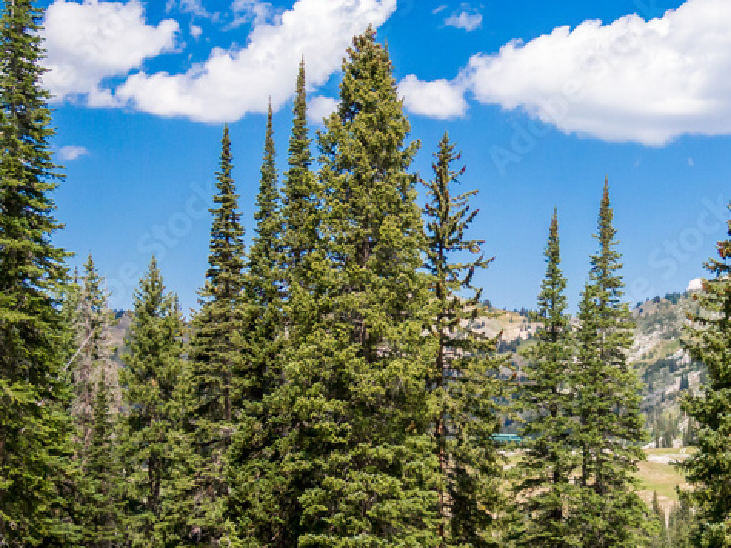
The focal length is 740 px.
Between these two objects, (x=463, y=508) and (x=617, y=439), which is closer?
(x=463, y=508)

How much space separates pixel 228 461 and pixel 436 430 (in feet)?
30.2

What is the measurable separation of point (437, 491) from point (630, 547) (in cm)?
1031

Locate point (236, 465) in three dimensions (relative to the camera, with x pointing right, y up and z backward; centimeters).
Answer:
(-467, -725, -2812)

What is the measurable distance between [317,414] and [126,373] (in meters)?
23.3

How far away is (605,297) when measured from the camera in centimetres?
3020

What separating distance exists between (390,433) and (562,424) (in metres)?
10.1

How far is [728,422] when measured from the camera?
22362 mm

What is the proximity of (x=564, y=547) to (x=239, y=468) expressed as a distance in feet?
42.3

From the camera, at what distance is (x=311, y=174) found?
85.0 feet

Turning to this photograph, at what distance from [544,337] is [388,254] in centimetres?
1134

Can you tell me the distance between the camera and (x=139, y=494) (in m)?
37.4

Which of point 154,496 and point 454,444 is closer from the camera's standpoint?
point 454,444

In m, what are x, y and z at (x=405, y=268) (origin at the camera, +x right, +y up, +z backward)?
(1.30, 0.11, -22.05)

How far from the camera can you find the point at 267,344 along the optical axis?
28.0 m

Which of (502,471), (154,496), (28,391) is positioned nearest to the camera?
(28,391)

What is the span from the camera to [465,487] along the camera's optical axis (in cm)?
2384

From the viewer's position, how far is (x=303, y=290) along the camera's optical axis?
75.0ft

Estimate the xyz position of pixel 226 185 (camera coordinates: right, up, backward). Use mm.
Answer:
(-6221, 4017, -36407)

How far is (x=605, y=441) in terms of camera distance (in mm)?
28125

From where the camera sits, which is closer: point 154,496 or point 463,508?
point 463,508

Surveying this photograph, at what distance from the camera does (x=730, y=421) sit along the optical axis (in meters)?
22.2

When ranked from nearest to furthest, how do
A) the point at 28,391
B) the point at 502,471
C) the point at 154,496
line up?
the point at 28,391
the point at 502,471
the point at 154,496
